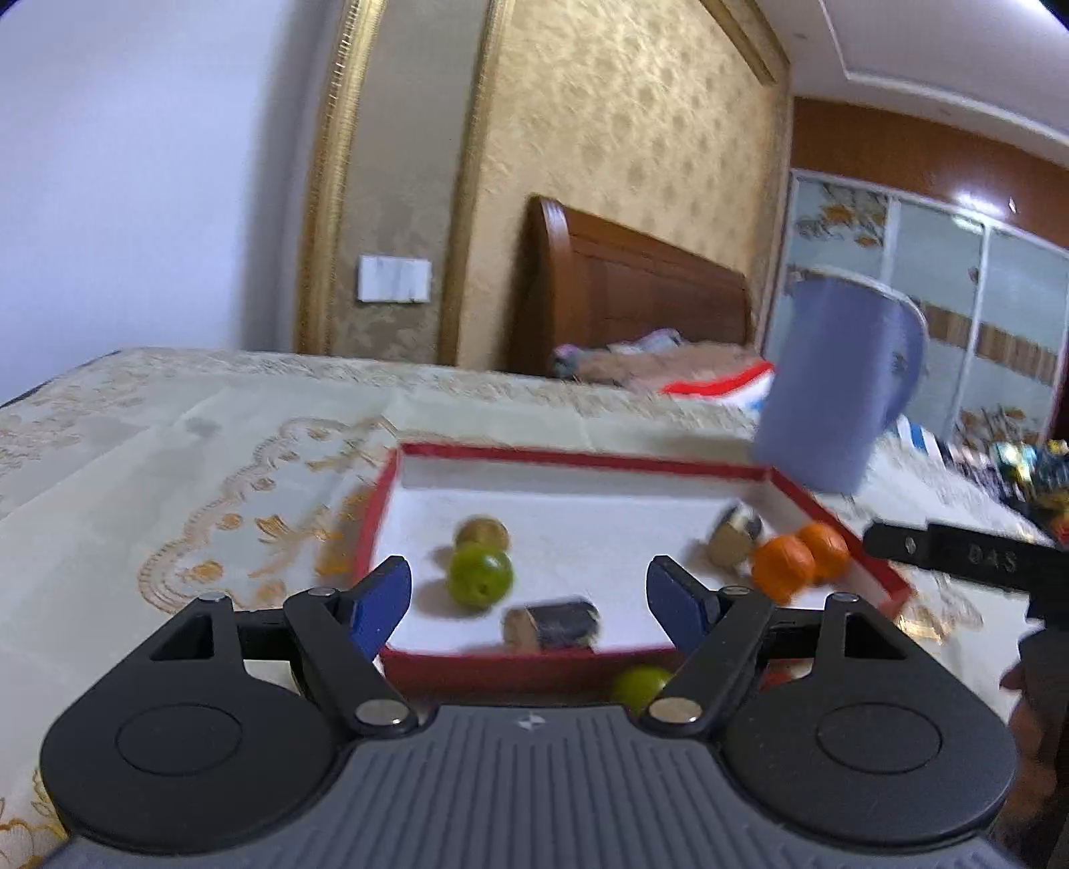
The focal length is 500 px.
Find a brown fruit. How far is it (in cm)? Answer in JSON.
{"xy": [482, 533], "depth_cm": 27.1}
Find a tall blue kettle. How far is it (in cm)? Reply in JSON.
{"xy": [836, 388], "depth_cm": 44.9}
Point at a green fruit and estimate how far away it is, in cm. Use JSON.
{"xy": [480, 575], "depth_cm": 23.2}
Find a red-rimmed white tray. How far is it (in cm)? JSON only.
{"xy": [702, 468], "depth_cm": 39.4}
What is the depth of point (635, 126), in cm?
145.6
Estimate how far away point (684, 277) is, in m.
1.859
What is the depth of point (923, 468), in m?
0.620
